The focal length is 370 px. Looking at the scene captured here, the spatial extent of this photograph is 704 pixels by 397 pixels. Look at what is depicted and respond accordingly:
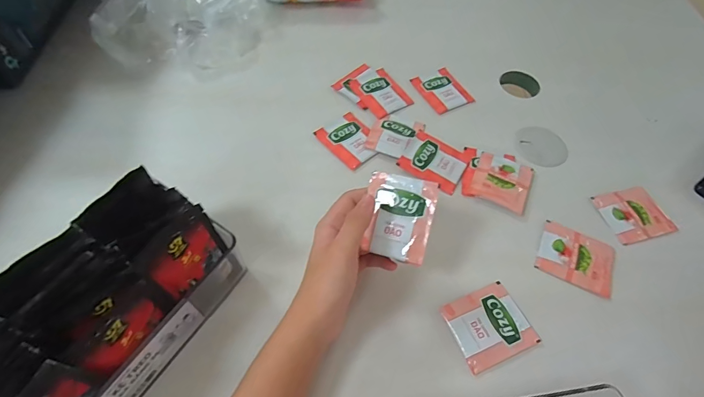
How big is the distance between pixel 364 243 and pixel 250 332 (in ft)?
0.451

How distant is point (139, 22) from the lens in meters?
0.548

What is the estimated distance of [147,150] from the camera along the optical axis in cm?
44.7

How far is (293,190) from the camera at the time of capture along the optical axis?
1.433ft

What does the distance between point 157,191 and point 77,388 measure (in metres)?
0.147

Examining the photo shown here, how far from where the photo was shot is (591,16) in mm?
732

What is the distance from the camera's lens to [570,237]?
1.362ft

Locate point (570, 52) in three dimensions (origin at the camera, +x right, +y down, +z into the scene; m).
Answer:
(0.458, -0.306, 0.775)

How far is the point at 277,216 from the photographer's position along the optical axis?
16.32 inches

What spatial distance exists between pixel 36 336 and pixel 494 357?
35.8cm

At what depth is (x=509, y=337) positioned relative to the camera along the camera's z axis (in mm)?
351

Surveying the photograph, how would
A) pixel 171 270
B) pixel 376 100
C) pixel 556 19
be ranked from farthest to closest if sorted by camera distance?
pixel 556 19, pixel 376 100, pixel 171 270

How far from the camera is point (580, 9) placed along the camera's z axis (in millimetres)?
741

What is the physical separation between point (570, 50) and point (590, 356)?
66.9 cm

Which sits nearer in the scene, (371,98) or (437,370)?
(437,370)

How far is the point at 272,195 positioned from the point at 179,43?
29.5 centimetres

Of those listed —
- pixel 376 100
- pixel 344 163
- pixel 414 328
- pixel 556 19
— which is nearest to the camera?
pixel 414 328

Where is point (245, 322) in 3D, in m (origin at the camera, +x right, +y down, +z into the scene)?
(-0.102, 0.118, 0.354)

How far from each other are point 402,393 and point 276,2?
61.4 centimetres

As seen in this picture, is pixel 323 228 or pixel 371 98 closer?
pixel 323 228

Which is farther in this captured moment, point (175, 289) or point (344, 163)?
point (344, 163)

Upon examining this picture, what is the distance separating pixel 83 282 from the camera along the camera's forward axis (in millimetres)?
264

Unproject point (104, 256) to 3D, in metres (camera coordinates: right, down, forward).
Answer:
(-0.182, 0.043, 0.272)
